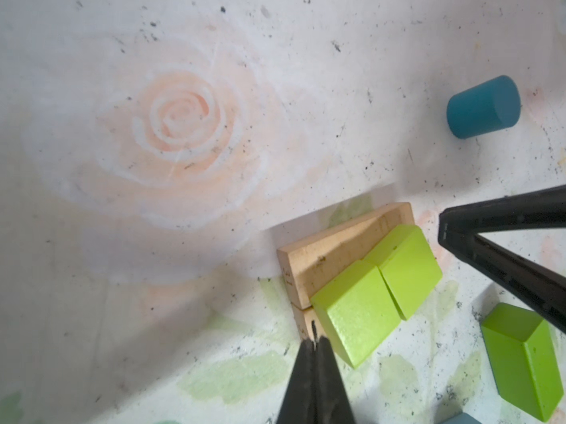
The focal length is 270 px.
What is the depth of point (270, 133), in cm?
12.7
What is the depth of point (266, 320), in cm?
12.4
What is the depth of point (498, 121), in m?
0.16
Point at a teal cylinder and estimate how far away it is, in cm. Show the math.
Location: (481, 108)
Opposite edges: (476, 86), (491, 132)
Size in pixels = sqrt((491 - 476)^2 + (132 - 86)^2) = 48 px
Real size ≈ 2.8 cm
Distance = focal length * real size / size in pixels = 270 * 2.8 / 48 = 15.8 cm
